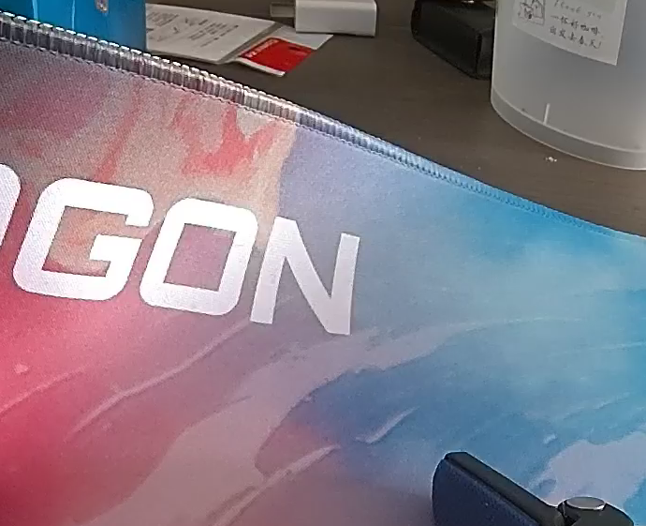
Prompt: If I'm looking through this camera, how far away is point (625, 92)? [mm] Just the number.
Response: 303

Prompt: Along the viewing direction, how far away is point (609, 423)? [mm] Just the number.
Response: 184

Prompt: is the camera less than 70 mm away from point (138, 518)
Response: No.

